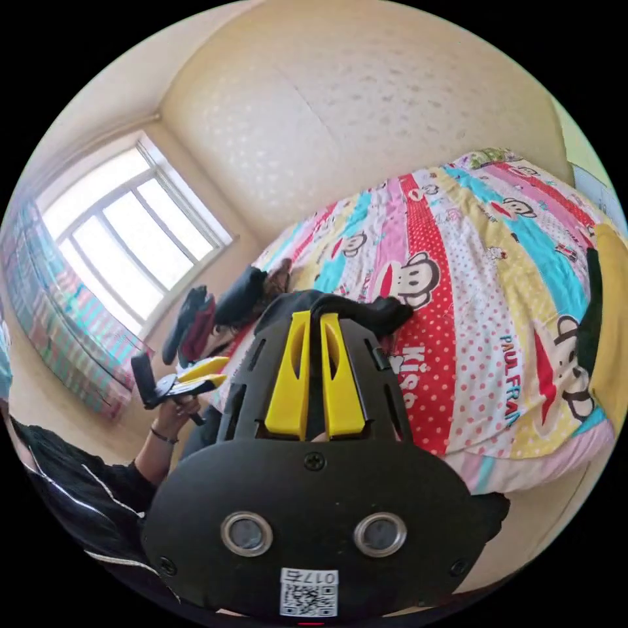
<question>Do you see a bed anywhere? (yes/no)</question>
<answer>Yes</answer>
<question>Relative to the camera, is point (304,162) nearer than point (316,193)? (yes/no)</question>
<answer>Yes</answer>
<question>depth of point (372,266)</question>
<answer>I'd say 0.62m.</answer>
